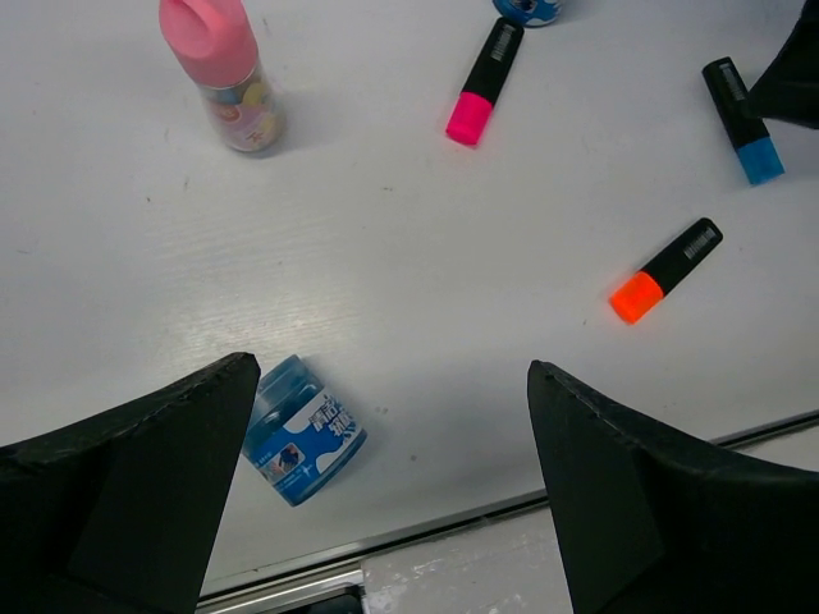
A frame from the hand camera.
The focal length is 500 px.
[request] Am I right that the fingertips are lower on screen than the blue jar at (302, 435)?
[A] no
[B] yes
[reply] A
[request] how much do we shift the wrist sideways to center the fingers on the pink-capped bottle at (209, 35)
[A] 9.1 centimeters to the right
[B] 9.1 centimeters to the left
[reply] B
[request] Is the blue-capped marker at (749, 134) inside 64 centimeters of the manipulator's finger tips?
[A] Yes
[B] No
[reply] A
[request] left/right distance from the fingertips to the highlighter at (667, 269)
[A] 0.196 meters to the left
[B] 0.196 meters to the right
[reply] B
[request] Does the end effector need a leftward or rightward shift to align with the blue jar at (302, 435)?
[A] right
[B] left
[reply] B
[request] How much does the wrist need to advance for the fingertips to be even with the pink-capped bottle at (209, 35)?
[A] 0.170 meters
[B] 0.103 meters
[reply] A
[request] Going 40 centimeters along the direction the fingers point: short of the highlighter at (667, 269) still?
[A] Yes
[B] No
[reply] B
